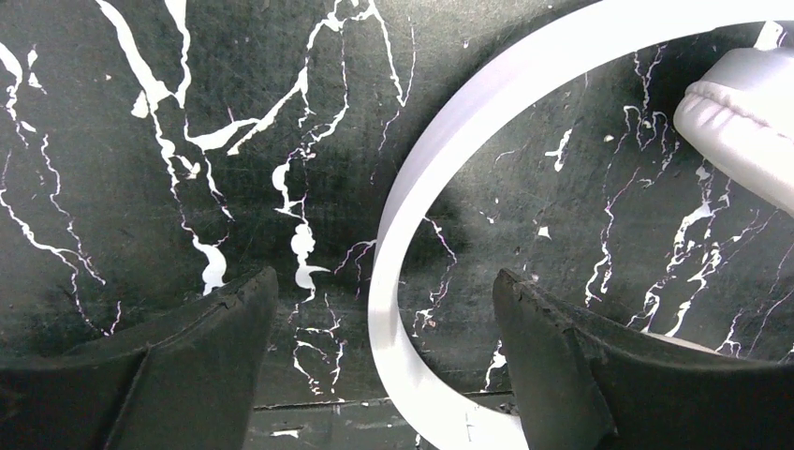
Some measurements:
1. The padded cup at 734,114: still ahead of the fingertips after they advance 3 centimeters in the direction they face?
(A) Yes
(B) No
(B)
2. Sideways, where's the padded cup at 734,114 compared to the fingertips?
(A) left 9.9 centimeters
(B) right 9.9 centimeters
(B)
